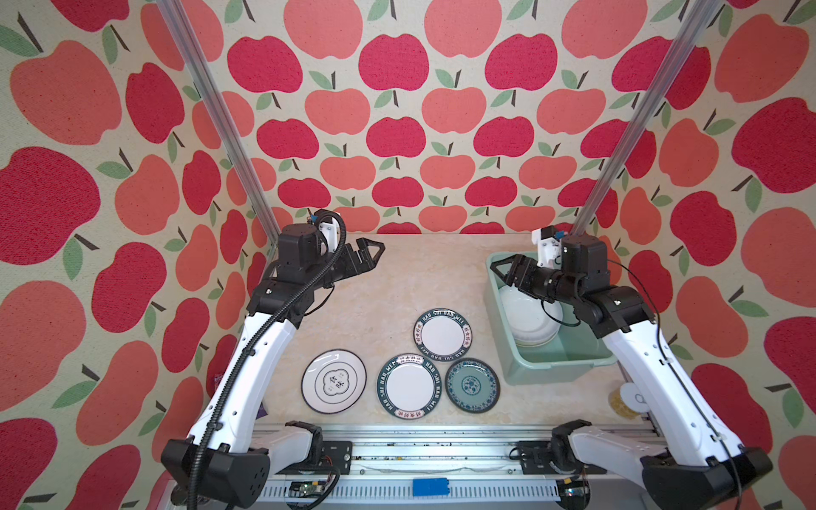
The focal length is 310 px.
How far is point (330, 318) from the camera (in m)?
1.00
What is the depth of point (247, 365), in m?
0.43
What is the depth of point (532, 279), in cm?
61.2
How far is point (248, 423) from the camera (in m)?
0.41
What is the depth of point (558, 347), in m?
0.94
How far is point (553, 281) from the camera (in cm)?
57.7
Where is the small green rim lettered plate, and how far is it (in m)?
(441, 334), 0.958 m
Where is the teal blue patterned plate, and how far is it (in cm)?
(472, 384), 86.7 cm
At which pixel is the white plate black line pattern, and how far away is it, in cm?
(333, 381), 86.8 cm
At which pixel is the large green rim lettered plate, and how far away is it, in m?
(409, 385), 0.860 m
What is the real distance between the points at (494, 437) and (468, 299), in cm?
55.6
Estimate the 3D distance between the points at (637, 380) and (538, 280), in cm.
21.9
